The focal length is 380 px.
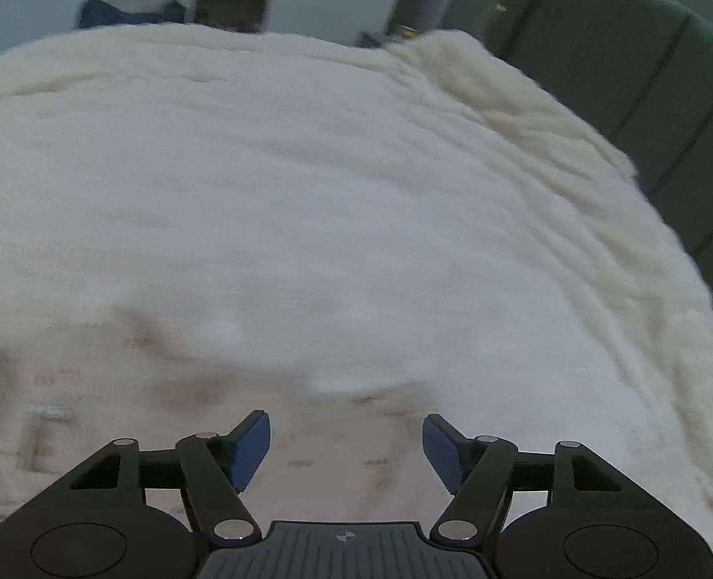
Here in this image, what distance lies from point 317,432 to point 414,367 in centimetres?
11.2

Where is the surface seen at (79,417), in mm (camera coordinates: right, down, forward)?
(-213, 91, 221)

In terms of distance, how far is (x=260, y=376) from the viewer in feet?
0.963

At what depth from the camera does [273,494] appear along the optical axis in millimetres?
238

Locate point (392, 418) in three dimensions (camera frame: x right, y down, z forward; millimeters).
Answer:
(30, 107, 302)

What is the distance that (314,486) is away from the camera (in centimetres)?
25.0

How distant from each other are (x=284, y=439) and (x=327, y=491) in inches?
2.05

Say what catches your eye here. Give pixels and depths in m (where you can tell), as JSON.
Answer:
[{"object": "white blanket", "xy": [359, 201]}, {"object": "garment", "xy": [123, 402], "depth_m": 0.242}, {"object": "grey padded headboard", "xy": [660, 76]}]

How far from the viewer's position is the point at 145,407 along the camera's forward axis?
246 mm

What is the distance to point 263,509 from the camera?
0.229 metres

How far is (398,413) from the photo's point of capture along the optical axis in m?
0.307

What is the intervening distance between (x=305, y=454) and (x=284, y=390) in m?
0.055

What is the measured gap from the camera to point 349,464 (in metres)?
0.268

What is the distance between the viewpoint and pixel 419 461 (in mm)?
283

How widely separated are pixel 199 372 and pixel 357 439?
13.7 cm
